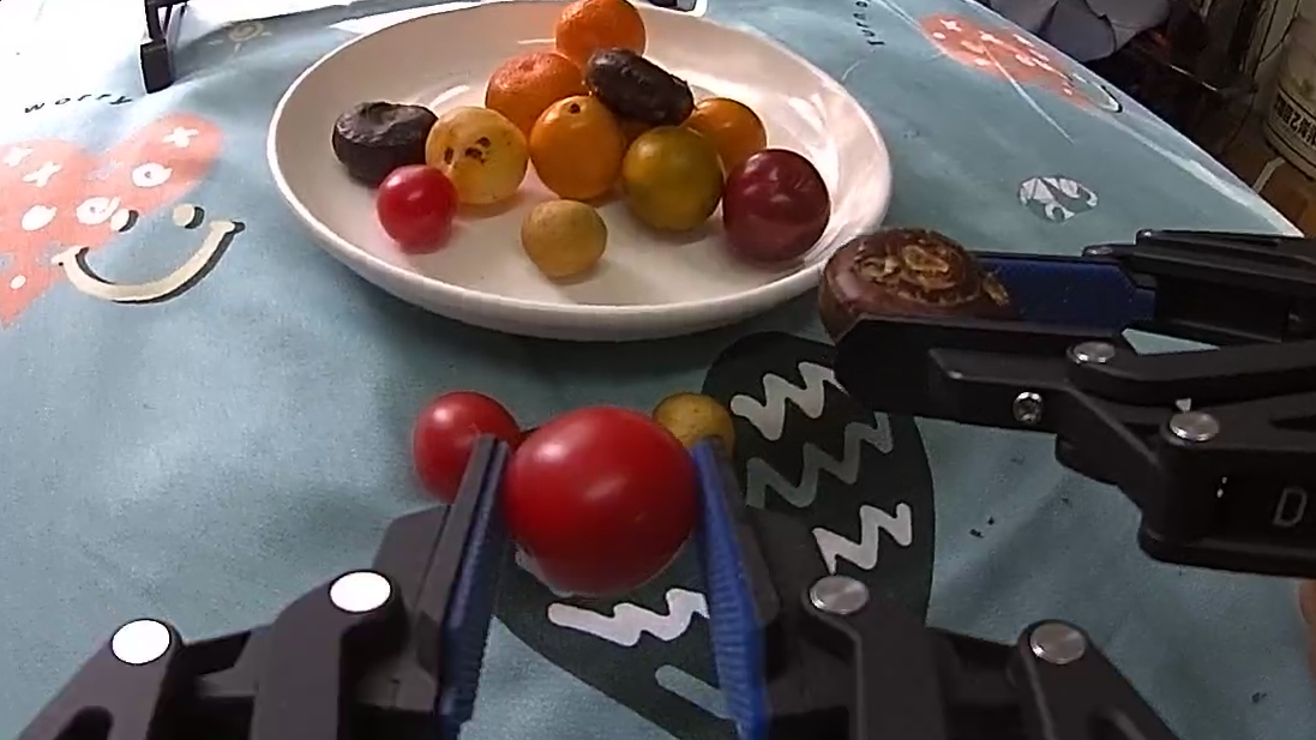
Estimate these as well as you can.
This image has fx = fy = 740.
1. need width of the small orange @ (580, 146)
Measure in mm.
38
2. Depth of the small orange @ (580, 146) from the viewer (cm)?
27.1
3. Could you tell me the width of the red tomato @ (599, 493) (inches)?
1.1
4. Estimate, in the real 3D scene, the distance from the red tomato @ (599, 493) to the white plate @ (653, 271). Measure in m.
0.164
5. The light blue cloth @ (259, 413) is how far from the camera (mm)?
205
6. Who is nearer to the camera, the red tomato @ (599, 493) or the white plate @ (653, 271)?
red tomato
